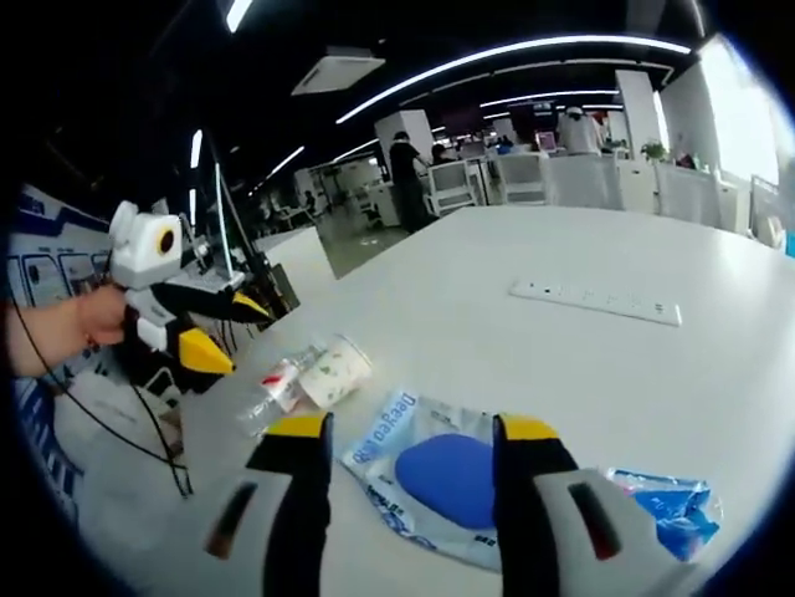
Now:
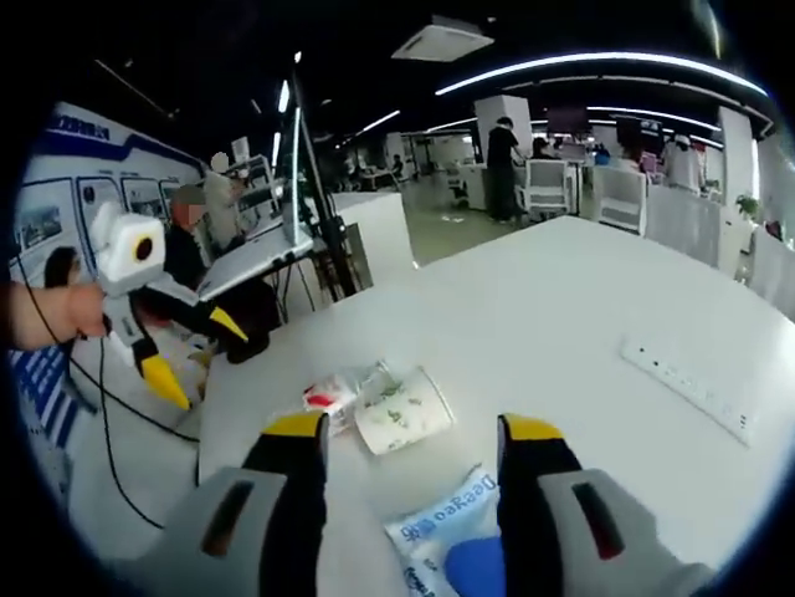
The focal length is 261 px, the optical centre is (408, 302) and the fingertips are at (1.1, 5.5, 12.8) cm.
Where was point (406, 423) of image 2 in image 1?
[335, 372]
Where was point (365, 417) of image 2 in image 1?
[305, 377]
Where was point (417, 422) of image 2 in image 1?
[344, 369]
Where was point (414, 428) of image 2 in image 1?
[342, 375]
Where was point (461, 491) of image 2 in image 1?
[387, 409]
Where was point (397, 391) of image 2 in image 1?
[323, 353]
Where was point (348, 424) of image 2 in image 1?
[298, 395]
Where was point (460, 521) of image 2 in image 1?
[397, 437]
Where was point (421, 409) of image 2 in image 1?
[343, 359]
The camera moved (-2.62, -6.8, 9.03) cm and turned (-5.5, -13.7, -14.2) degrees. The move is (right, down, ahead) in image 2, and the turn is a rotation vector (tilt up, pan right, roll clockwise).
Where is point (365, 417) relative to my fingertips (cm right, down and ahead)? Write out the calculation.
Match in image 1: (305, 377)
Lens distortion: small
Without the rotation = (305, 377) rotated by (5.5, 13.7, 14.2) degrees = (362, 329)
Shift in y = 329 - 417 = -88 px
Pixels from centre = 329 - 302 = 27 px
Depth = (focal length * move down - pixels from centre * move ahead) / shift = (261 * (-6.8) - 27 * 9.03) / (-88) = (-1774.8 - 243.81) / (-88) = -2018.61 / (-88) = 22.9 cm
Right of the camera: about -4.1 cm
Down from the camera: about 10.9 cm
From the fingertips = (right, down, depth) - fingertips = (-4.1, 10.9, 22.9) - (1.1, 5.5, 12.8) = (-5.2, 5.4, 10.1) cm
Between the fingers? no
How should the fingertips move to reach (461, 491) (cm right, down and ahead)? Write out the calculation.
Match in image 1: (387, 409)
Lens distortion: too large to triangulate
Depth by eye: about 16.4 cm
Right of the camera: about 4.2 cm
Down from the camera: about 15.1 cm
From the fingertips = (right, down, depth) - fingertips = (4.2, 15.1, 16.4) - (1.1, 5.5, 12.8) = (3.1, 9.6, 3.6) cm
Between the fingers? no
